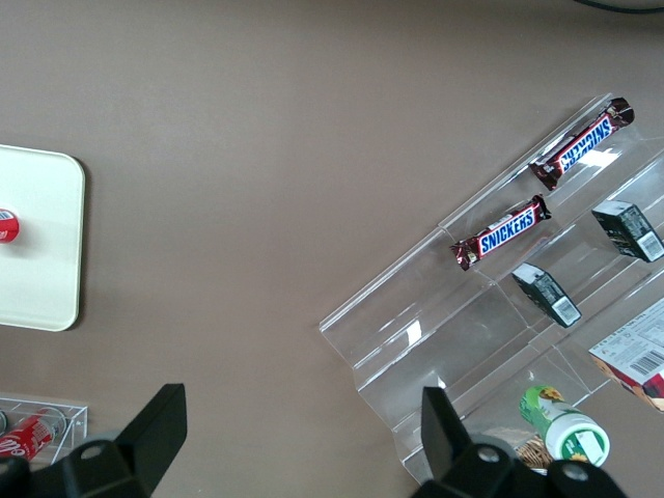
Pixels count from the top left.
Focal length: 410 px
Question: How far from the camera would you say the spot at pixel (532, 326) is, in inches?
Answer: That's 22.4 in.

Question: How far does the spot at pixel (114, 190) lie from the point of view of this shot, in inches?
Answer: Approximately 23.1 in.

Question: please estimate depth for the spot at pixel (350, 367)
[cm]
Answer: Around 61.6 cm.

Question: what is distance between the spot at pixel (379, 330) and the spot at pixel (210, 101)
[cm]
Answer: About 40.2 cm apart.

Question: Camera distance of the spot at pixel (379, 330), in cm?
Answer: 60.6 cm.

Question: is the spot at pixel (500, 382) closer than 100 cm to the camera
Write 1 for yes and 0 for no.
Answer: 1

